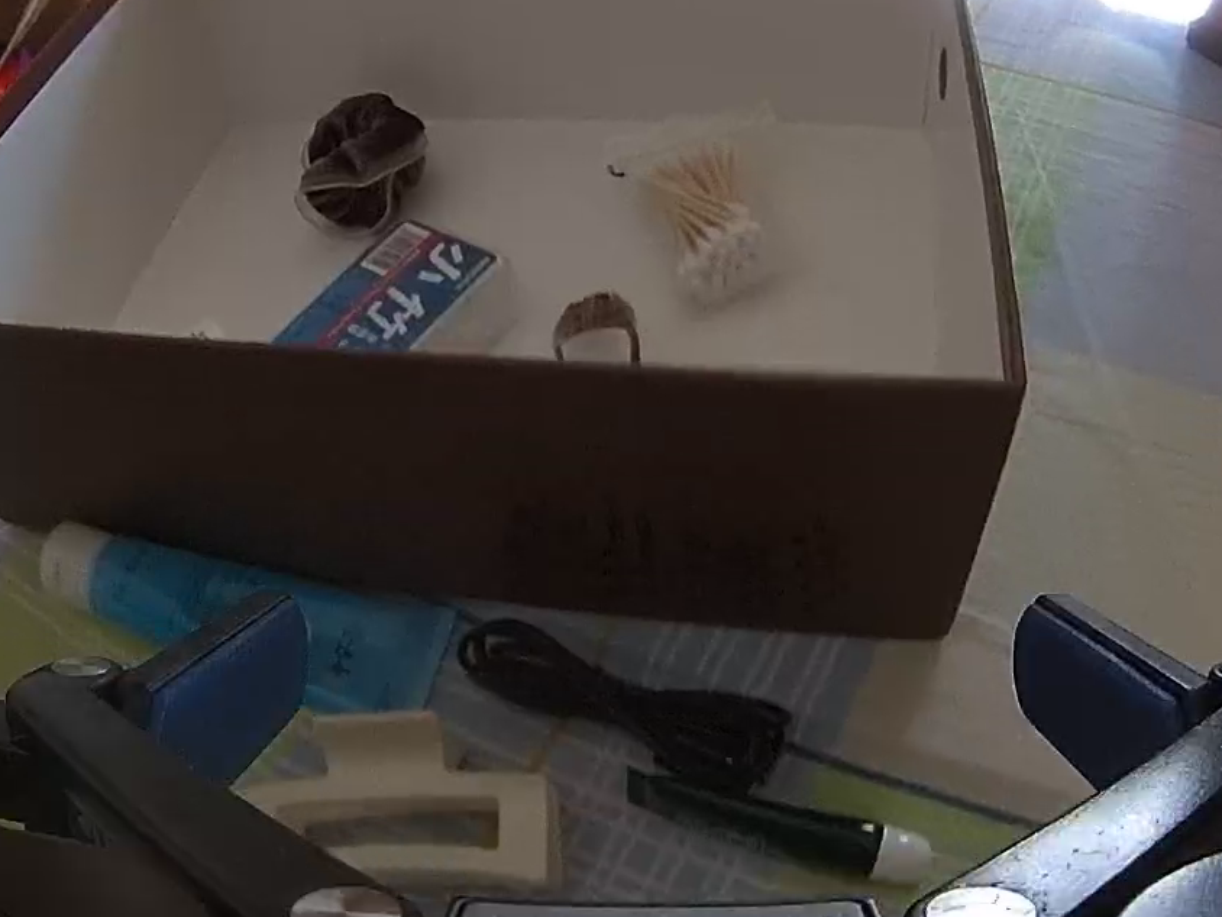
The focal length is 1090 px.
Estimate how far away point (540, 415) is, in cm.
24.6
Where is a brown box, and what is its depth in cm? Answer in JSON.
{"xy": [433, 486], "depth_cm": 27.7}
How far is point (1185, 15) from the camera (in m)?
0.534
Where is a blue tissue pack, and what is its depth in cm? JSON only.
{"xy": [397, 291], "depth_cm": 38.0}
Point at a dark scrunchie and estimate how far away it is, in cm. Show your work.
Pixel: (361, 155)
Edges: (330, 230), (392, 97)
Apparent span = √((392 - 330)² + (230 - 97)²) = 147 px
True span ≈ 6.2 cm
Depth = focal length × true span / apparent span = 1090 × 6.2 / 147 = 46.0 cm
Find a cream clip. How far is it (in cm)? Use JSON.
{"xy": [411, 804], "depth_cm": 26.2}
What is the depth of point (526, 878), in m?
0.247
